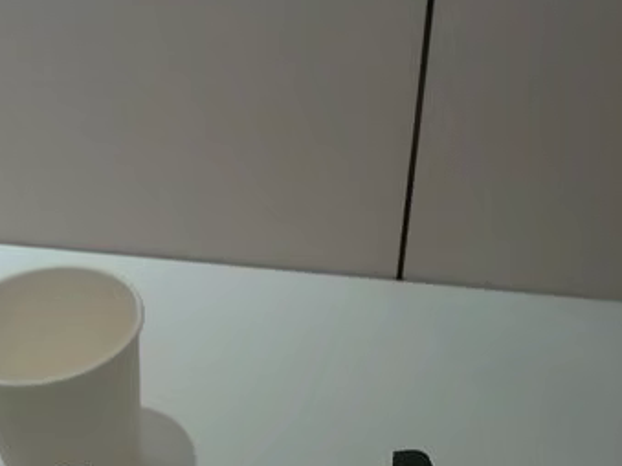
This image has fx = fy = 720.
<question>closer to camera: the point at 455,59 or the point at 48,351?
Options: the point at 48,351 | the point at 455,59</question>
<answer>the point at 48,351</answer>
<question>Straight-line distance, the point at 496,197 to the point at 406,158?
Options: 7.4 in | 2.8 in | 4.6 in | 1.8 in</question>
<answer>2.8 in</answer>
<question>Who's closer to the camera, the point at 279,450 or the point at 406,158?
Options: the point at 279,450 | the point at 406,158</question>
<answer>the point at 279,450</answer>
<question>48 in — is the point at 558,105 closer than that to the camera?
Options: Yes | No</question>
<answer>Yes</answer>
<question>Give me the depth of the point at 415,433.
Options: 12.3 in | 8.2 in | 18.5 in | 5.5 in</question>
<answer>18.5 in</answer>
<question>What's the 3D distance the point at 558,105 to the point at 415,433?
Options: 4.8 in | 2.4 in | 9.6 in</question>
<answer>9.6 in</answer>
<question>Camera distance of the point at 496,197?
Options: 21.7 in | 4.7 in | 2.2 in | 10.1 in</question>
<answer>21.7 in</answer>
